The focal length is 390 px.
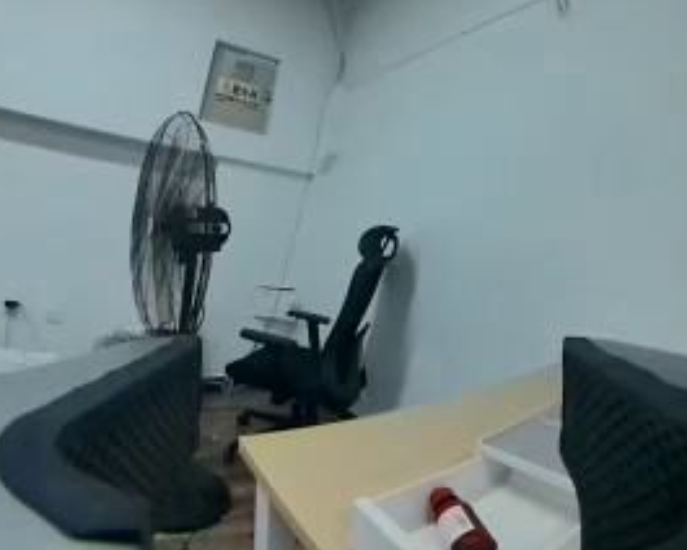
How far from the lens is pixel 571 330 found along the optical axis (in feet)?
3.933

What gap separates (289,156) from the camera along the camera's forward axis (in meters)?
2.454

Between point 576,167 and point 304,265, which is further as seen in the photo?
point 304,265

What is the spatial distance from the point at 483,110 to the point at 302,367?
133.9 cm

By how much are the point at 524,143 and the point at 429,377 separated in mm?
1080

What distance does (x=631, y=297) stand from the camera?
3.371 feet

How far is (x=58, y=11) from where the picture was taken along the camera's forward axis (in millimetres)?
1584

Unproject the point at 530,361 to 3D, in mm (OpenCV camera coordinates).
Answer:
(644, 332, 1341)

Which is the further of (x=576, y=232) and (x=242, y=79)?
(x=242, y=79)

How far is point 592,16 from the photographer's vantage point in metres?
1.007

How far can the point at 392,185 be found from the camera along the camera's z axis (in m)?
1.986

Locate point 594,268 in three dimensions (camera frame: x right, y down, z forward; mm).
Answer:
(788, 19, 1123)

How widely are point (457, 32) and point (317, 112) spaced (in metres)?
1.182

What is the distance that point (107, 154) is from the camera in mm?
1972

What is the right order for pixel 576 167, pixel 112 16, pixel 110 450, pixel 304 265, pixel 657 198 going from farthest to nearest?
pixel 304 265 > pixel 112 16 > pixel 576 167 > pixel 657 198 > pixel 110 450

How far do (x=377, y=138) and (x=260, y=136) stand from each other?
2.505 ft

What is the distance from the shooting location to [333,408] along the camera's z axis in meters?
1.735

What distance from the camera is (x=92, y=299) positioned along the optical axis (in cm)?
209.6

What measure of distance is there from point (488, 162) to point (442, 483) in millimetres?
1303

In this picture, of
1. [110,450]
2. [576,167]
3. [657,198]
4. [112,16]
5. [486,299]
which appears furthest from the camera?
[112,16]

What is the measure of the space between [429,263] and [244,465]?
1.202 metres

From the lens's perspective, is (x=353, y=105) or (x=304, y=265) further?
(x=304, y=265)

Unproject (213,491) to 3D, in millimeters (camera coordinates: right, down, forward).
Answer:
(-472, 815, 1439)
